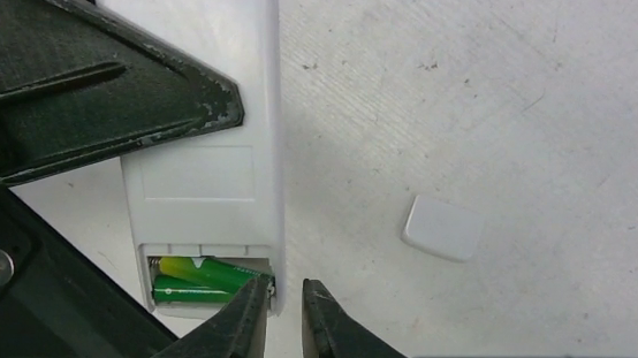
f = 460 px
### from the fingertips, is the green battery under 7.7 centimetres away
Yes.

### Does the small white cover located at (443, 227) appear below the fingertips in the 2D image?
No.

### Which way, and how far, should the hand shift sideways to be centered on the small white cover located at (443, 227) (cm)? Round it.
11 centimetres right, roughly.

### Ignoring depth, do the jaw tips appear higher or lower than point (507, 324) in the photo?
The jaw tips are higher in the photo.

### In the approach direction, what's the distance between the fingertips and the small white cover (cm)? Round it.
That'd be 12 centimetres.

